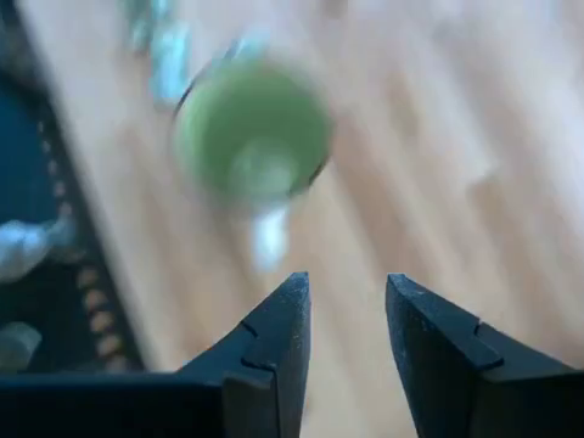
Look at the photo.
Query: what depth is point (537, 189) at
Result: The photo places point (537, 189) at a depth of 32.6 cm.
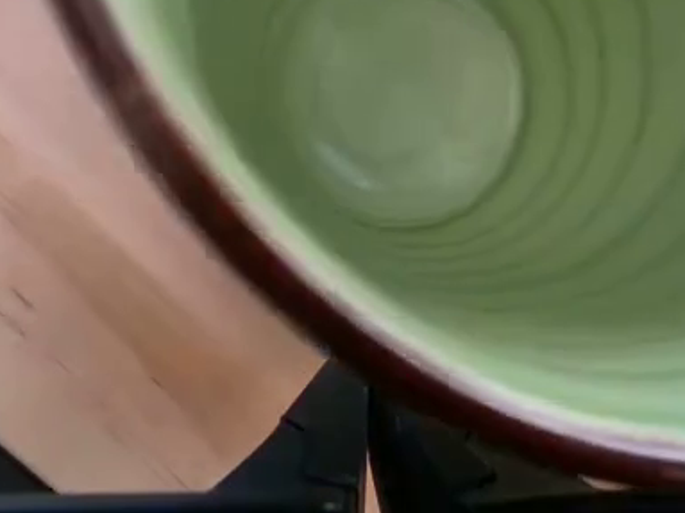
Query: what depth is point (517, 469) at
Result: The photo places point (517, 469) at a depth of 6.3 cm.
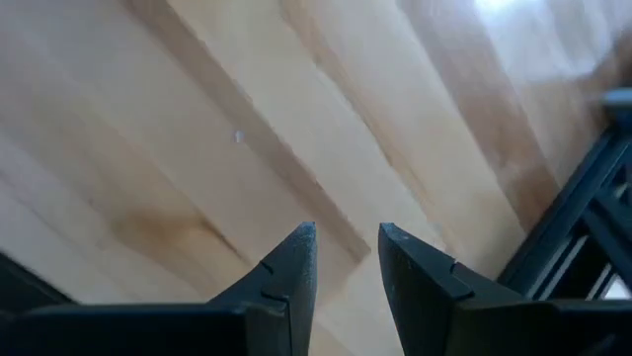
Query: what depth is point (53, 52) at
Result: The photo places point (53, 52) at a depth of 10.2 cm.
